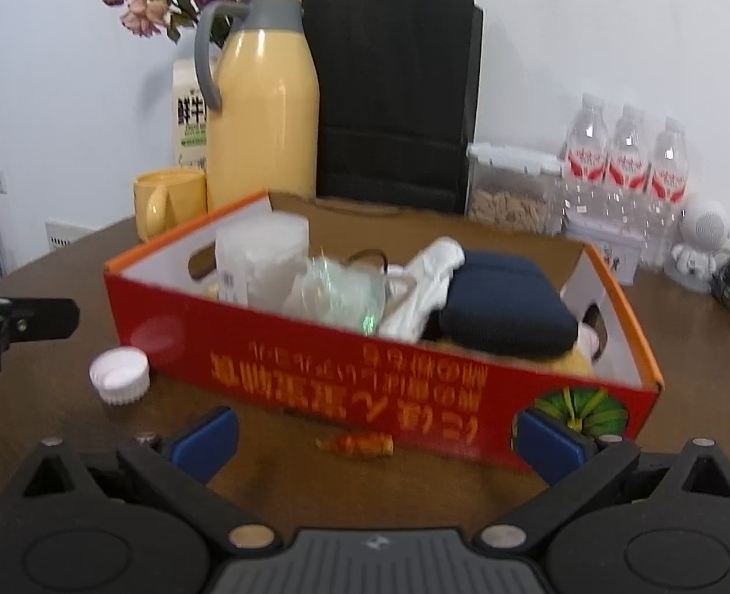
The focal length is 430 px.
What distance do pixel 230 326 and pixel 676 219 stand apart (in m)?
0.581

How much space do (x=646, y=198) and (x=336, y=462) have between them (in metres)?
0.531

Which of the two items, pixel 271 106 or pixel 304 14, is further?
pixel 304 14

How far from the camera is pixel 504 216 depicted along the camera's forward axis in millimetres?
493

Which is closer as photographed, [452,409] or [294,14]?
[452,409]

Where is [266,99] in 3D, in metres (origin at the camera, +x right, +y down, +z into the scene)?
(-0.109, -0.217, 0.428)

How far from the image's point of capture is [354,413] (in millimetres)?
221

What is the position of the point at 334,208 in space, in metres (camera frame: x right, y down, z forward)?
(-0.030, -0.087, 0.418)

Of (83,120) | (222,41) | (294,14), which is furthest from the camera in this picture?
(83,120)

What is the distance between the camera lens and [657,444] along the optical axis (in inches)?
8.77

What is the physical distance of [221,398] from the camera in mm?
249

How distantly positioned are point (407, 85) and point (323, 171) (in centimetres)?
16.9

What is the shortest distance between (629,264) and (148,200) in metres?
0.585

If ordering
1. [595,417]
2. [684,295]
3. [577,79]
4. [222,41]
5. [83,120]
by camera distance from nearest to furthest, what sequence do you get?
[595,417]
[684,295]
[577,79]
[222,41]
[83,120]

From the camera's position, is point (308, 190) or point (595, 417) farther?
point (308, 190)

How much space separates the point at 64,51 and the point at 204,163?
0.775 m

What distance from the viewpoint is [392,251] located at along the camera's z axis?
420 mm

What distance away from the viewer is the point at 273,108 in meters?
0.435

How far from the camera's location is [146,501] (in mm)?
71

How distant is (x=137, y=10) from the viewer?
435 mm

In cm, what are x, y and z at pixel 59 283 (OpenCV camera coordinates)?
(-32.9, -1.7, 37.6)

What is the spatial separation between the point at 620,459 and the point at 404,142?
507 mm

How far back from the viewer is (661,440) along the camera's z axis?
22.5 centimetres
